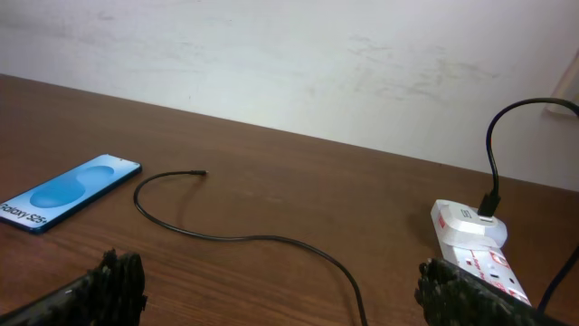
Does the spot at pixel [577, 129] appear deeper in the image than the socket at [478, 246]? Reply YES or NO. YES
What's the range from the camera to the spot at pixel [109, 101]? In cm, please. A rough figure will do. 66
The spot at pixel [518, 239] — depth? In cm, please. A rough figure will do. 41
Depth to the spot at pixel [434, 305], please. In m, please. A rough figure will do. 0.09
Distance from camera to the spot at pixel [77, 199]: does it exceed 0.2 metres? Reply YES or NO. YES
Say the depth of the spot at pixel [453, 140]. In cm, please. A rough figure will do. 58
